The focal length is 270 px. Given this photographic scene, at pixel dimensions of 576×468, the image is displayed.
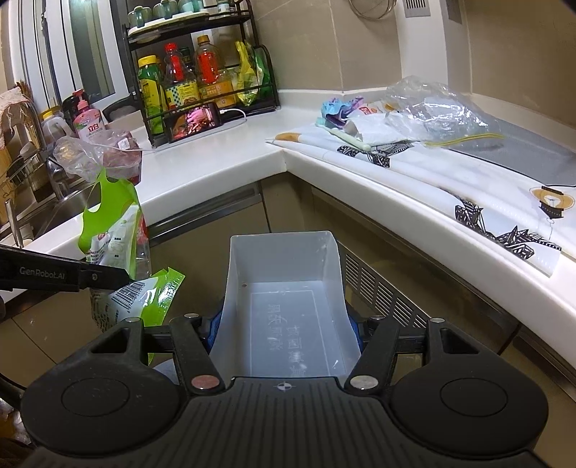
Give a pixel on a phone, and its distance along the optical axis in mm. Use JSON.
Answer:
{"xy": [194, 120], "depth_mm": 644}

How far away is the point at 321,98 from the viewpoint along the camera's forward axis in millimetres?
573

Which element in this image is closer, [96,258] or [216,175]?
[96,258]

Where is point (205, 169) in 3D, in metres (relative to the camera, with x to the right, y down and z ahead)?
(-0.120, -0.105, 0.370)

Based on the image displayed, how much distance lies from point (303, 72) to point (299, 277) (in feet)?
2.085

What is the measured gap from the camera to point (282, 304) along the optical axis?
15.5cm

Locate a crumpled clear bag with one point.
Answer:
[432,111]

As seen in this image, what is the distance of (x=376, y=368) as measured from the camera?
2.44 inches

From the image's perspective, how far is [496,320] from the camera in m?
0.172

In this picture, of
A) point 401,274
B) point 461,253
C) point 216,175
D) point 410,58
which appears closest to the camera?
point 461,253

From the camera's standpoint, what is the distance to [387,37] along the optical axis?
0.495m

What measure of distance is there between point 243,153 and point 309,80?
1.178 ft

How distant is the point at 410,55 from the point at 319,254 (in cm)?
65.9

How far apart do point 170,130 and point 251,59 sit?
0.326 meters

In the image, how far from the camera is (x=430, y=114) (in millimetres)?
350

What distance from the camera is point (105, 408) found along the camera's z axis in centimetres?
3.9

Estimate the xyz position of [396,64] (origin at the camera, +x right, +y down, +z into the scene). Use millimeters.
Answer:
(286, -468, 552)

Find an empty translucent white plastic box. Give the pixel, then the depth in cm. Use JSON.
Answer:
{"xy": [284, 288], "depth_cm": 16.4}

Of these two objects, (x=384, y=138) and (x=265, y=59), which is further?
(x=265, y=59)

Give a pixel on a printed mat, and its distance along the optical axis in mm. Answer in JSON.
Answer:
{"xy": [468, 201], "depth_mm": 187}

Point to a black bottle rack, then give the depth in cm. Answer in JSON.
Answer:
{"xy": [247, 109], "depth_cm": 71.1}

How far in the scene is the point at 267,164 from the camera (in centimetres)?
38.7
